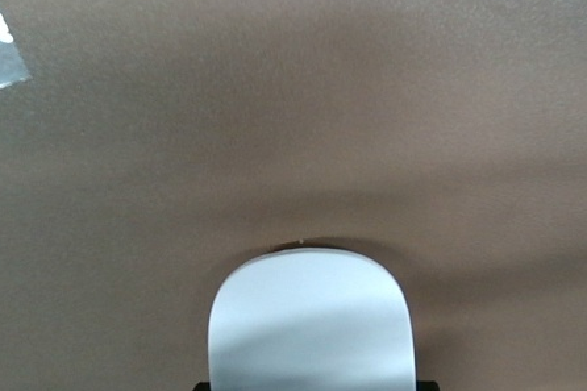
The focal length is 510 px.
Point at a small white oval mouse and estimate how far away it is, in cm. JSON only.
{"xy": [312, 370], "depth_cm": 14.6}
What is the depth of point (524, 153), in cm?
14.0
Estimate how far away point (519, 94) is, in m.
0.135
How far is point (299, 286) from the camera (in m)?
0.141
